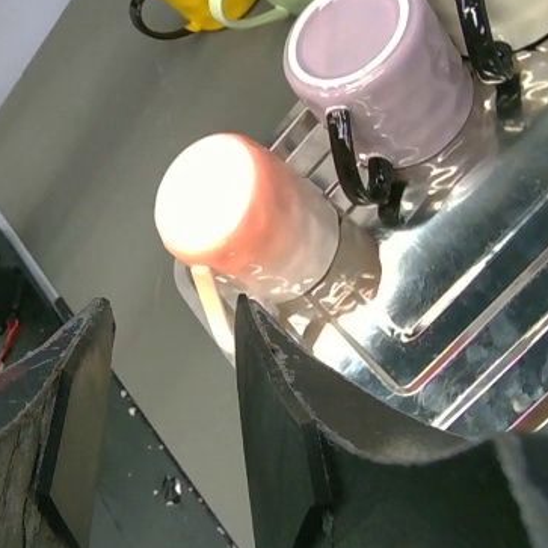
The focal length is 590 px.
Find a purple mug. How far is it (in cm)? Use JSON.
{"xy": [372, 59], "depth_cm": 30.6}
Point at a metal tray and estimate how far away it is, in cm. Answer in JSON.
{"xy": [512, 308], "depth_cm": 30.4}
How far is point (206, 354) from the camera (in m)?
0.414
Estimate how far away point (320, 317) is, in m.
0.370
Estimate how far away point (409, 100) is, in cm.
31.8
